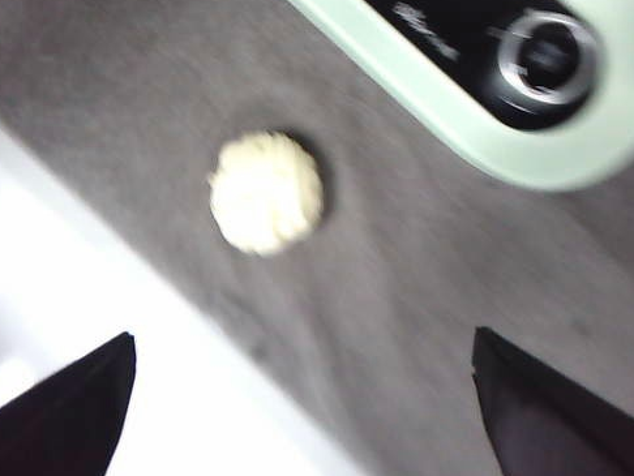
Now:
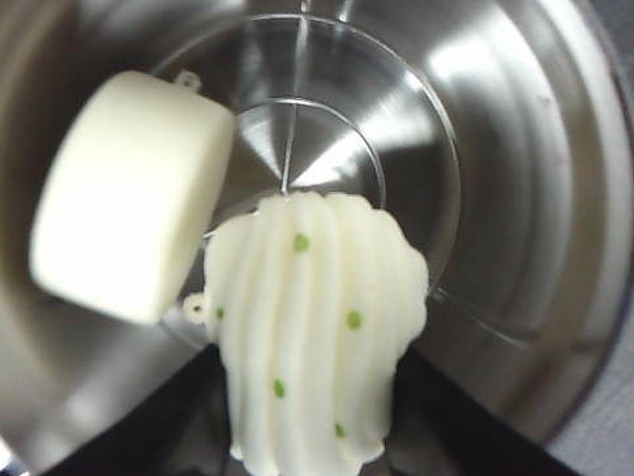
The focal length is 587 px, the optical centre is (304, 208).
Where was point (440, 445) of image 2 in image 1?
on the gripper
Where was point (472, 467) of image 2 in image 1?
on the gripper
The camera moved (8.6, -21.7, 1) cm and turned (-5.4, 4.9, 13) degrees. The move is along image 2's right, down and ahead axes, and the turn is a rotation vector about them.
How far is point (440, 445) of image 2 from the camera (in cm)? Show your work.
Match in image 1: it moves with the camera, so can't triangulate
Depth by eye ≈ 7.9 cm
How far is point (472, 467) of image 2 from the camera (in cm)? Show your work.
Match in image 1: it moves with the camera, so can't triangulate
Depth by eye ≈ 7.3 cm
